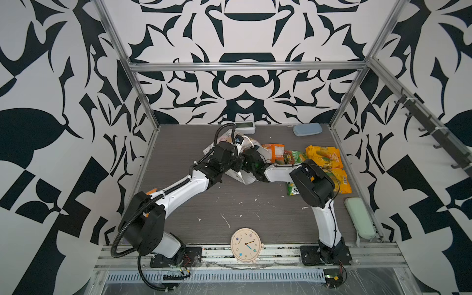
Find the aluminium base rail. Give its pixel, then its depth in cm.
(370, 262), 73.8 cm
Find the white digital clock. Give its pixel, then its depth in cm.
(248, 126), 125.3 cm
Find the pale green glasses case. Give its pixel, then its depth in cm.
(363, 222), 81.3 cm
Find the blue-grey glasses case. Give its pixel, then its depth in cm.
(299, 130), 117.5 cm
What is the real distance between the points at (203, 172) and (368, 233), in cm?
75.0
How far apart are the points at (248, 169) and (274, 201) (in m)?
0.206
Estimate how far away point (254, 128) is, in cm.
116.4
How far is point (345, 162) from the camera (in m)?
1.095
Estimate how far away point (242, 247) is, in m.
0.755
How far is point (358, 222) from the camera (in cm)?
80.8
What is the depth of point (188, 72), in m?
1.000
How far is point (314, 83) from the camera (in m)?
1.055
